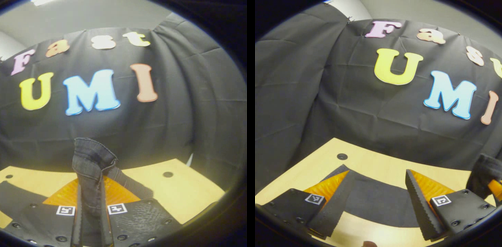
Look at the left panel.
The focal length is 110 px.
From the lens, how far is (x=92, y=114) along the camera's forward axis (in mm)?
717

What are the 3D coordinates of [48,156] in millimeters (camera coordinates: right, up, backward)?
(-554, -280, -679)

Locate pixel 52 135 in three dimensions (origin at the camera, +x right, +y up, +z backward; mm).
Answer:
(-497, -93, -689)

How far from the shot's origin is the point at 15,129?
2.124ft

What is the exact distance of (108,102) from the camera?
0.72m

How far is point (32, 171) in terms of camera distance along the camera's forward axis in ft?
1.75

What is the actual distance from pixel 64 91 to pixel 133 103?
49.3cm

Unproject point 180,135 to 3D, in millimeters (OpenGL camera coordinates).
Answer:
(450, -86, -800)

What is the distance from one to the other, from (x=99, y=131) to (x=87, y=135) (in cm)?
9.0

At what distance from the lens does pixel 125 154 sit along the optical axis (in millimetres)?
752

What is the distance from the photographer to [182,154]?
2.625 ft

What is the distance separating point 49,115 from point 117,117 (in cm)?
49.1

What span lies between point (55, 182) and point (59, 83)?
77.0 centimetres

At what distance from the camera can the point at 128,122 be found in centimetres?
75.2

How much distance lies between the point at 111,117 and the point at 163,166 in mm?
468

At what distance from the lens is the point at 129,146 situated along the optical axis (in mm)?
756

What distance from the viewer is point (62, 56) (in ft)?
2.35

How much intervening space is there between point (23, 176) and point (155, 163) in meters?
0.95
